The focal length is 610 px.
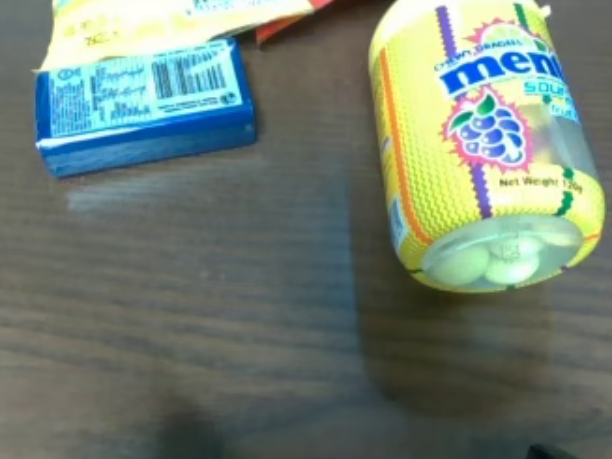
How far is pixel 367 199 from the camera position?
0.724 feet

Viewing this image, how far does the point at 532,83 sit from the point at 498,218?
42 millimetres

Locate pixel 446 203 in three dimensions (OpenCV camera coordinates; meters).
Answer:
(0.035, -0.007, 0.163)

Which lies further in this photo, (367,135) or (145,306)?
(367,135)

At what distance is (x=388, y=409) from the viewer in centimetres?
18.2

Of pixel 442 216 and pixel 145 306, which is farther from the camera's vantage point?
pixel 145 306

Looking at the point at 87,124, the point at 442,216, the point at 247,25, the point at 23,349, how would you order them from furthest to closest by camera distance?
1. the point at 247,25
2. the point at 87,124
3. the point at 23,349
4. the point at 442,216

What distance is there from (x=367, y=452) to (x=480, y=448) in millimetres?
32

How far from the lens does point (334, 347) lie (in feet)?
0.63

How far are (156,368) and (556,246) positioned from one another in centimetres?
12.0

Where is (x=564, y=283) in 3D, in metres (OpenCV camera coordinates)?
(0.082, 0.018, 0.206)

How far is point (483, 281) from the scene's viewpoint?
177 millimetres

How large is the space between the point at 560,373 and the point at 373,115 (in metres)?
0.11

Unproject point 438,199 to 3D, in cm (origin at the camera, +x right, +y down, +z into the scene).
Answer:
(3.4, -0.8, 16.4)

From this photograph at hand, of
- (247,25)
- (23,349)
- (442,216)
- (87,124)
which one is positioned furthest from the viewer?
(247,25)

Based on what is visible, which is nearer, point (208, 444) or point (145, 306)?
point (208, 444)

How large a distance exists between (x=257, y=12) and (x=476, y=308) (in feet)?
0.44

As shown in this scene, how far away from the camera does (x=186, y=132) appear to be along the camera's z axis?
0.702 feet

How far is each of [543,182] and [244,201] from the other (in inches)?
3.96

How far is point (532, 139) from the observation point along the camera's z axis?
16.2 centimetres

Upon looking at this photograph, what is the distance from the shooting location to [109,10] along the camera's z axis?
0.23 metres

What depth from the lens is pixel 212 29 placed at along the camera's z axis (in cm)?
23.2

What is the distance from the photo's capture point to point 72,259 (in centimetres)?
20.4
